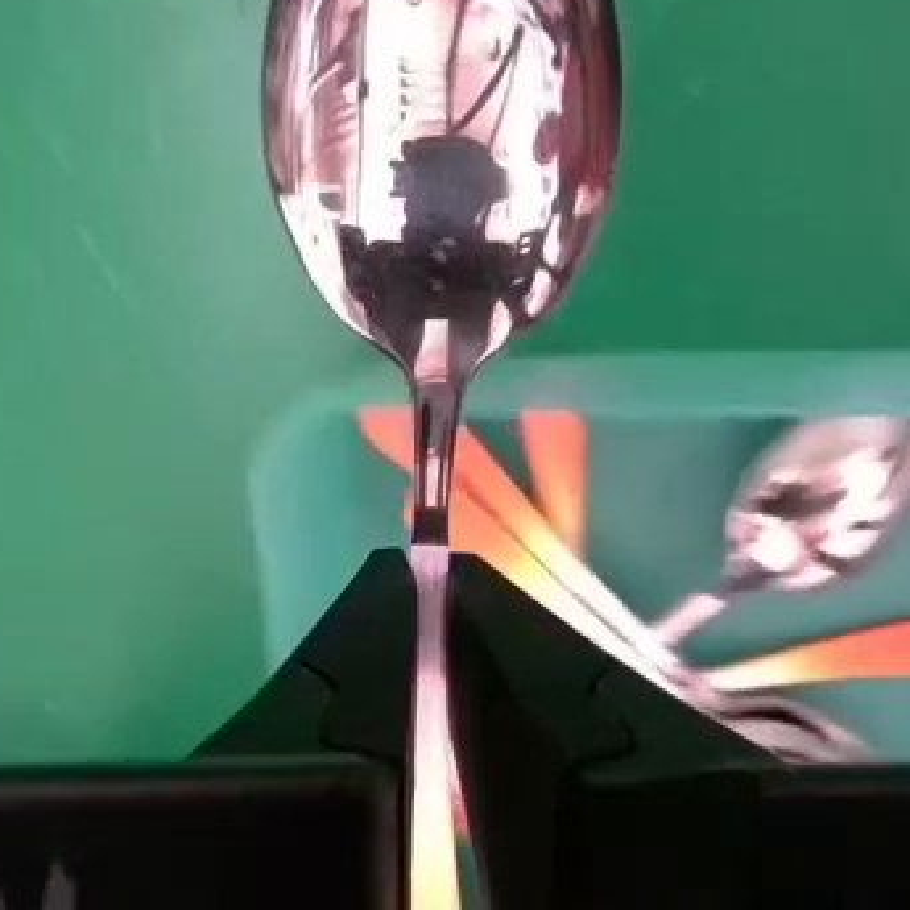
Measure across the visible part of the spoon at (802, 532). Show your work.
Real size ≈ 3.7 cm
Edges: (741, 487), (853, 571)
Size in pixels = sqrt((853 - 741)^2 + (571 - 487)^2) = 140 px
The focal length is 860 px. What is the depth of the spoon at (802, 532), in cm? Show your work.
Depth = focal length * real size / size in pixels = 860 * 3.7 / 140 = 22.7 cm
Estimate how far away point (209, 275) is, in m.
0.23
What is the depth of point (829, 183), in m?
0.20
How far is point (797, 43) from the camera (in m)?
0.19
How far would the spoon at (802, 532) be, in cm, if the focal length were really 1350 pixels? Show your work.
Depth = focal length * real size / size in pixels = 1350 * 3.7 / 140 = 35.7 cm
